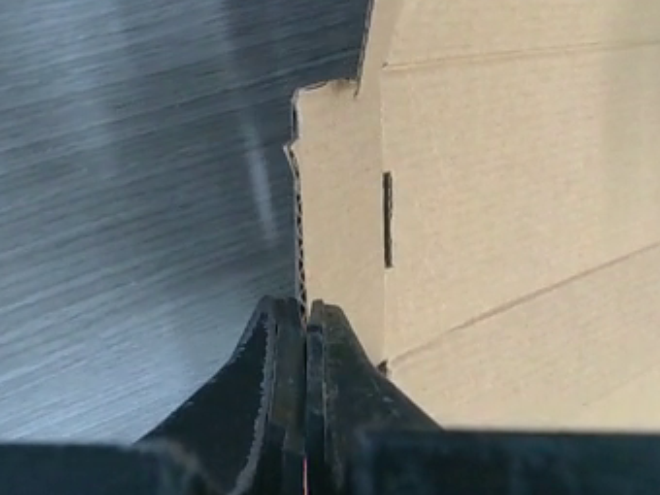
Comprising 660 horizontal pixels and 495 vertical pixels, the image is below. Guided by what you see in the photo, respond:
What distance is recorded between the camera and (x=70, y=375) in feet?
0.804

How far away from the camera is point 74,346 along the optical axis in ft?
0.801

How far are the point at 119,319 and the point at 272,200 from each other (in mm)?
65

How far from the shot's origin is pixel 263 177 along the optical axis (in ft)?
0.856

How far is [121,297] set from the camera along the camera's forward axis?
0.248 m

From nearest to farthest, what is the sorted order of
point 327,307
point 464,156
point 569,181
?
point 327,307 → point 464,156 → point 569,181

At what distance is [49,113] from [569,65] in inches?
7.00

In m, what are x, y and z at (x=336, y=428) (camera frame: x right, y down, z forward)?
(0.001, 0.020, 0.085)

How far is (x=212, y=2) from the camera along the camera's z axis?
24.4 centimetres

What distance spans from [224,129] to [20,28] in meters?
0.069

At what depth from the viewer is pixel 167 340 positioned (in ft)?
0.842

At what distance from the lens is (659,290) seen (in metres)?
0.332

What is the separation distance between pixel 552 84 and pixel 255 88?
0.342ft

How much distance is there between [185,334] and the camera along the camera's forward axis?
10.19 inches

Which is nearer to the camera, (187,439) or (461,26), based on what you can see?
(187,439)

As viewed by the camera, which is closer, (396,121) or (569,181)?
(396,121)

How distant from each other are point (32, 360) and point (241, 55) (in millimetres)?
119

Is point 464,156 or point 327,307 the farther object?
point 464,156

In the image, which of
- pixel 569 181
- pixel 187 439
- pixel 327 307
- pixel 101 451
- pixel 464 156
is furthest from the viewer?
pixel 569 181

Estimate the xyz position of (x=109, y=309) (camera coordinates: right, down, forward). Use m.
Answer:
(-0.071, 0.020, 0.247)

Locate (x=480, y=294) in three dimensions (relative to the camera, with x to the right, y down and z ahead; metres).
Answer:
(0.052, 0.016, 0.265)

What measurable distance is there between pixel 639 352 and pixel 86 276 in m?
0.231

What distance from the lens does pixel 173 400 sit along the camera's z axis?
0.856ft
